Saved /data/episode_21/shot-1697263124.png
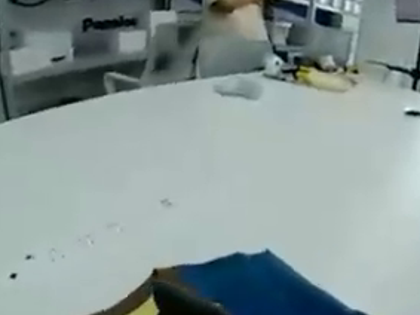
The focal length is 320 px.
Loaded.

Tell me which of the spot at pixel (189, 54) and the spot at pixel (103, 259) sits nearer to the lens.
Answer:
The spot at pixel (103, 259)
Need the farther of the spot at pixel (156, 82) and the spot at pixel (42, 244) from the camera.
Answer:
The spot at pixel (156, 82)
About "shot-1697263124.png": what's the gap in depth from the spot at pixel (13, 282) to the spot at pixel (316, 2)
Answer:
Approximately 2866 millimetres
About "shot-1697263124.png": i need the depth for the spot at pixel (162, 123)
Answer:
Approximately 707 millimetres
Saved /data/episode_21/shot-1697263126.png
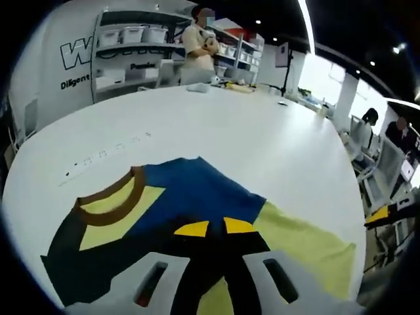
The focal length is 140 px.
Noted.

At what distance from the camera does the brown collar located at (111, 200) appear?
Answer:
Approximately 158 millimetres
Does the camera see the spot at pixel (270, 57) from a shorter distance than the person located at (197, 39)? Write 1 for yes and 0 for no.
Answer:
0
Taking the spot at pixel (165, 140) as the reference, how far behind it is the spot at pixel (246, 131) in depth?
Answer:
Approximately 97 millimetres
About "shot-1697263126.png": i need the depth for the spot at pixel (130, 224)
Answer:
Approximately 139 millimetres
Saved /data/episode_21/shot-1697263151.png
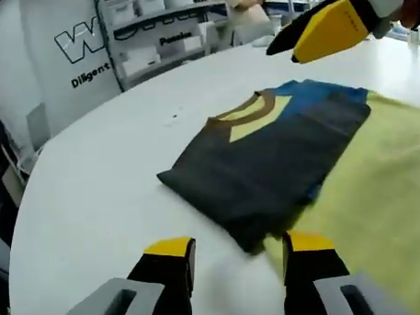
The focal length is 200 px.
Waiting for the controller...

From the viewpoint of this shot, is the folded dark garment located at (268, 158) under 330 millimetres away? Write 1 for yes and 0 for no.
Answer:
1
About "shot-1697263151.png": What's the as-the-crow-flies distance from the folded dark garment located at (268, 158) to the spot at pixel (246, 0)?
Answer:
Approximately 1551 millimetres
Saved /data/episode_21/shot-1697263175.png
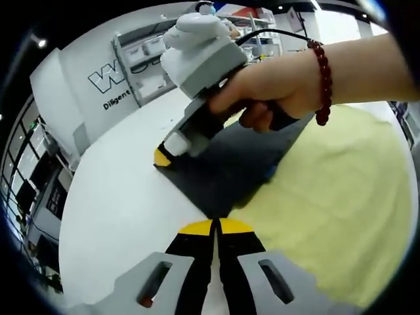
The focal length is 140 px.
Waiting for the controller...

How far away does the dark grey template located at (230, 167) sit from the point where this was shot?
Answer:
Approximately 158 millimetres
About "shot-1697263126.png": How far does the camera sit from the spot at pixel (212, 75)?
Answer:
Approximately 1165 millimetres
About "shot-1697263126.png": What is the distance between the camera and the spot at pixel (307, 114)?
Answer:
Approximately 908 millimetres
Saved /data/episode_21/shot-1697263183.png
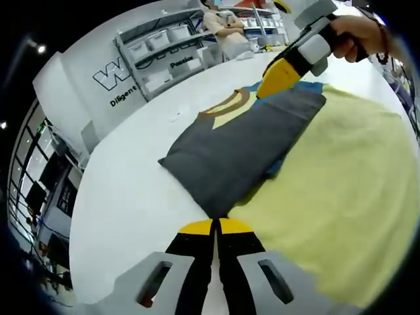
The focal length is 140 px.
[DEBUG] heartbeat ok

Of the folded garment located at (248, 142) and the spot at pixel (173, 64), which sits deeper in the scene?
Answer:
The spot at pixel (173, 64)
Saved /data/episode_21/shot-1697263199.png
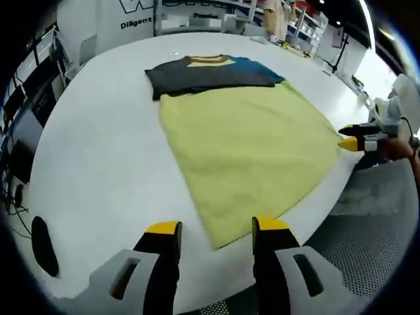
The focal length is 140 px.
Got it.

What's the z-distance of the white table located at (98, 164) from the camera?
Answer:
Approximately 142 millimetres
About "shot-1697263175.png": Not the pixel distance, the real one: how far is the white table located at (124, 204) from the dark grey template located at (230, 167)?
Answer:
Approximately 171 millimetres
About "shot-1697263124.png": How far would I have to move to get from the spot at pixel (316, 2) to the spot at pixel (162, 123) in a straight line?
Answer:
Approximately 3252 millimetres
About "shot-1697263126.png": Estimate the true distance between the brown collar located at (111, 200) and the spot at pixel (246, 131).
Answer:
Approximately 376 millimetres
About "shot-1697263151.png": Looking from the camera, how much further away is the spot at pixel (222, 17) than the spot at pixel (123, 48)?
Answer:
Approximately 485 millimetres
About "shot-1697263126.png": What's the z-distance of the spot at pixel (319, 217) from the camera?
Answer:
Approximately 181 millimetres
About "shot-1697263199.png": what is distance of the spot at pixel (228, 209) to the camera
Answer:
Approximately 136 millimetres
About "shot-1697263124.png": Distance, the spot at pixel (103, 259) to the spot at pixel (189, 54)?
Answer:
Approximately 1880 millimetres
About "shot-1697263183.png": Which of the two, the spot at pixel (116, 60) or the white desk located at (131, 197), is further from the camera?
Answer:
The spot at pixel (116, 60)
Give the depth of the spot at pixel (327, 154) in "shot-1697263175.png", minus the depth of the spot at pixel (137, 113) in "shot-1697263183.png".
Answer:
-541 millimetres
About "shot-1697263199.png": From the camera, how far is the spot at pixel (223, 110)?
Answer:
Approximately 212 millimetres
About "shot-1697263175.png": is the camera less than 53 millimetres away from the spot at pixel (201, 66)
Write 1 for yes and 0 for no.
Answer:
0
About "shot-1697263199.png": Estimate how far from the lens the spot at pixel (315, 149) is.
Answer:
Approximately 195 millimetres
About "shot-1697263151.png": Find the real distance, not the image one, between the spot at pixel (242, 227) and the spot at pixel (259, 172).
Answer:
Approximately 66 millimetres
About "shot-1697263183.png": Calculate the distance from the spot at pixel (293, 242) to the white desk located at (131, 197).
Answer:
Approximately 229 millimetres
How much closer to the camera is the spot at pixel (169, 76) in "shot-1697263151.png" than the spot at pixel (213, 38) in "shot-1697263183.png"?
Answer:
1369 millimetres
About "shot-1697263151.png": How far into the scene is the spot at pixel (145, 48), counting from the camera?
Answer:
Approximately 1884 millimetres
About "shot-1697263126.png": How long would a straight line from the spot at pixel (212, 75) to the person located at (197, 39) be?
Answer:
Approximately 440 millimetres
